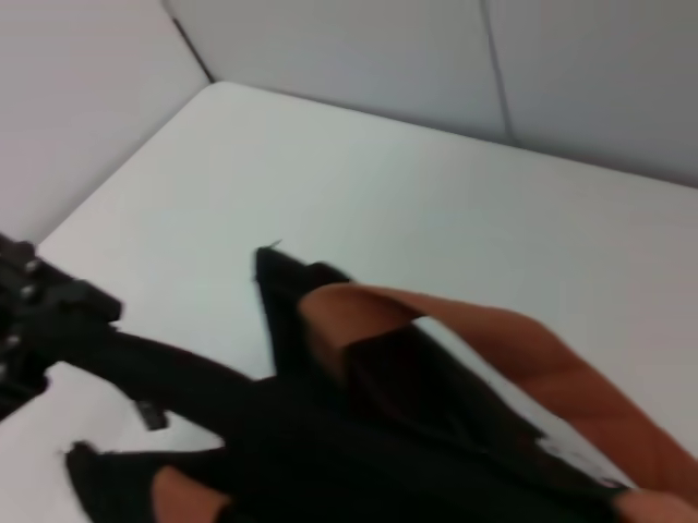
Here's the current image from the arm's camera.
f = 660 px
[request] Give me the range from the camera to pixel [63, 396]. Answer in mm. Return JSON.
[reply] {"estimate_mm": 541}
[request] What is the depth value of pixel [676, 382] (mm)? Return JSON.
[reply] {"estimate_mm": 367}
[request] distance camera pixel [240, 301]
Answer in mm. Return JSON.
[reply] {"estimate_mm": 527}
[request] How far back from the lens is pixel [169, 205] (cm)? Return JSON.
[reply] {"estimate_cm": 64.8}
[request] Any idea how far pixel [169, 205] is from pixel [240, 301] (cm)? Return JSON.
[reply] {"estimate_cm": 17.4}
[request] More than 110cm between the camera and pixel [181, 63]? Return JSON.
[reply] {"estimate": false}
